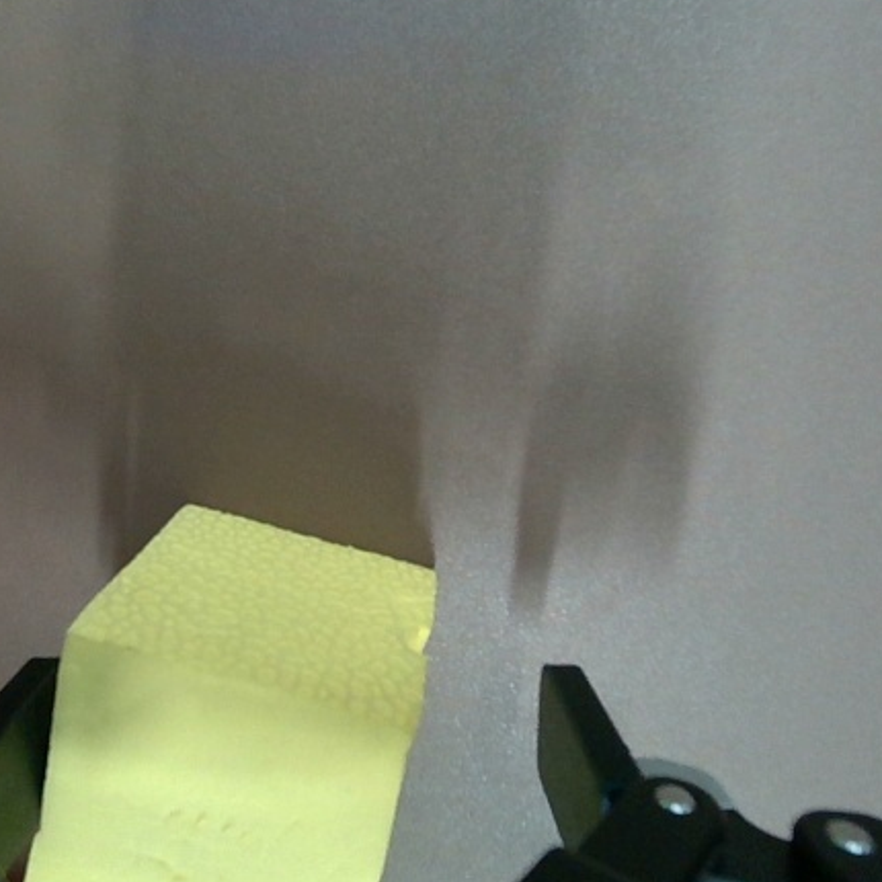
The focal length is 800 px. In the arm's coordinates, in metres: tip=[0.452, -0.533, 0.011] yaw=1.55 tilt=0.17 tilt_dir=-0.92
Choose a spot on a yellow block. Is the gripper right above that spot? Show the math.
Yellow block: pixel (238, 704)
Where the gripper would land: (307, 705)
Gap right in the picture ≈ -0.002 m
Gap up in the picture ≈ 0.025 m
Picture right, in the arm's axes = (cos(yaw), sin(yaw)) = (cos(1.55), sin(1.55)) = (0.021, 1.000)
Picture up, in the arm's axes = (-sin(yaw), cos(yaw)) = (-1.000, 0.021)
Move = gap right × picture right + gap up × picture up = -0.002 × (0.021, 1.000) + 0.025 × (-1.000, 0.021) = (-0.025, -0.001) m
Goal = tip + move = (0.452, -0.533) + (-0.025, -0.001) = (0.427, -0.534) m
Length of the move = √((-0.025)² + (-0.001)²) = 0.025 m
Lined up (within 0.02 m)? 0.025 ≥ 0.02, so no
